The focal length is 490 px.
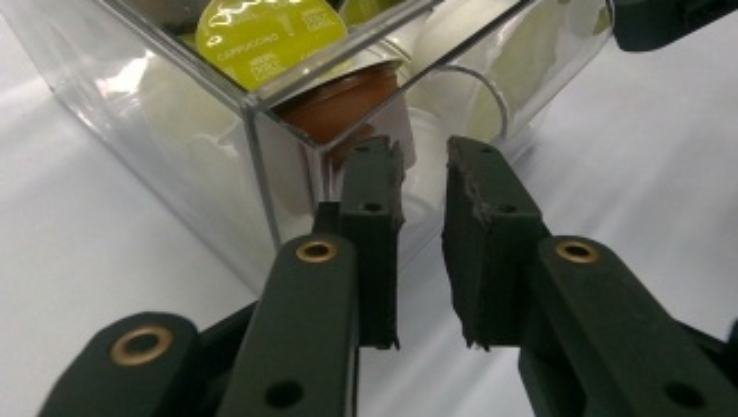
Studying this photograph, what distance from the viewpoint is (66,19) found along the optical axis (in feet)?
0.428

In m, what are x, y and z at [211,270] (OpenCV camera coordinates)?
(-0.061, 0.024, 0.194)

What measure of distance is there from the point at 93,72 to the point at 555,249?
14.8cm

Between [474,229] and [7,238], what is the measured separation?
8.01 inches

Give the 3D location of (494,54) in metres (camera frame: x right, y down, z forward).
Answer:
(0.032, -0.039, 0.122)

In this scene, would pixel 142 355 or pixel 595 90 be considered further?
pixel 595 90

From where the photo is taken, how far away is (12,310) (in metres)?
0.184

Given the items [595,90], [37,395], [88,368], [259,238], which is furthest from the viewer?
[595,90]

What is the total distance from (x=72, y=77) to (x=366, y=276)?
166 mm

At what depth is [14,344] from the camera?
17.7cm

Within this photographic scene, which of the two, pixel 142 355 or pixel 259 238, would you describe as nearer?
pixel 142 355

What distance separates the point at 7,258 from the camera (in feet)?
0.644

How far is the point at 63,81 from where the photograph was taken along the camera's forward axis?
0.677 ft

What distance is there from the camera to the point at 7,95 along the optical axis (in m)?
0.251

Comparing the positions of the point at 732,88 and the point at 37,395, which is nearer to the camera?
the point at 37,395

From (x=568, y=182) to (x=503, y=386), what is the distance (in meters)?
0.102

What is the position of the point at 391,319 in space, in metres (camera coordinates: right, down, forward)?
(0.004, 0.018, 0.082)

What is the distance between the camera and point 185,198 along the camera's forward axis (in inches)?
6.78

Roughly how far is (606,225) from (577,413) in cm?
16.2

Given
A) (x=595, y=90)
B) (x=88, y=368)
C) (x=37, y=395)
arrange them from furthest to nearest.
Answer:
(x=595, y=90), (x=37, y=395), (x=88, y=368)

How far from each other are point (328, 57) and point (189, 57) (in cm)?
2.5

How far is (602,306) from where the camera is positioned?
60mm

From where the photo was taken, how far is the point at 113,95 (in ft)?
0.502
